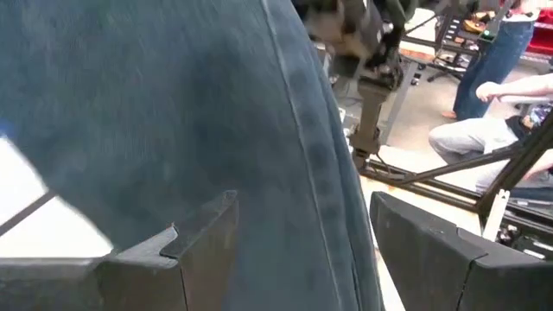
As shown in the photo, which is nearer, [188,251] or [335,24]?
[188,251]

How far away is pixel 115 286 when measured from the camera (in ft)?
0.129

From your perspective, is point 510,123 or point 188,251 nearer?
point 188,251

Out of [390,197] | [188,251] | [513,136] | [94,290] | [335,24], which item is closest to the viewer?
[94,290]

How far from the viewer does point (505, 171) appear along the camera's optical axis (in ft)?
2.194

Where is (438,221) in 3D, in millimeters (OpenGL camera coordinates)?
(44, -17, -76)

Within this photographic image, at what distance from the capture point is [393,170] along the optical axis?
0.840 meters

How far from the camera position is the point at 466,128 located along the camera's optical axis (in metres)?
1.441

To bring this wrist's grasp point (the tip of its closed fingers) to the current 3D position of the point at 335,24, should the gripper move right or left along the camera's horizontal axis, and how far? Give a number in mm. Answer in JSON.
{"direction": "right", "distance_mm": 42}

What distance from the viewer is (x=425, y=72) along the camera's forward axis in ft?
10.566

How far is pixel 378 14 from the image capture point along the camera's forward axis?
278 mm

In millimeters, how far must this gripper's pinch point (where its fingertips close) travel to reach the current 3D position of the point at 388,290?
602

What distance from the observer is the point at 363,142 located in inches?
30.65

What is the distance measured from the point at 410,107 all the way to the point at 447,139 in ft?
4.022

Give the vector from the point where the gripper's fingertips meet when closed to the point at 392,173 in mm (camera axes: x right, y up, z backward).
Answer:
(331, -26, -728)

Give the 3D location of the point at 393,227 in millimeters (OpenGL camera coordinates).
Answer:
(36, -22, -88)

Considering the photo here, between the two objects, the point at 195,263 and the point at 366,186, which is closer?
the point at 195,263

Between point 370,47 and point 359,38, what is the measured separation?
3.0 cm

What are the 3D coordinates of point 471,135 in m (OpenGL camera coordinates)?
(0.975, 0.117, -1.405)

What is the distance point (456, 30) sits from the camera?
8.846ft

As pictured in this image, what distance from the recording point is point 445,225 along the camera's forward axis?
7.4 cm

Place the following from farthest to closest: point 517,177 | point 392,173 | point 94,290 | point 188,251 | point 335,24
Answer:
point 392,173
point 517,177
point 335,24
point 188,251
point 94,290

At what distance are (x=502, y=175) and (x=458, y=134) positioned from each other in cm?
88.3

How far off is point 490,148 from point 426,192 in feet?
2.743

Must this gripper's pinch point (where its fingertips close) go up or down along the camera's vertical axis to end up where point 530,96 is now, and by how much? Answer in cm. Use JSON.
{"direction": "up", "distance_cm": 32.5}

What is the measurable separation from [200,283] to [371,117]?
2.151 ft

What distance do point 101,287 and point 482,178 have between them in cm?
104.8
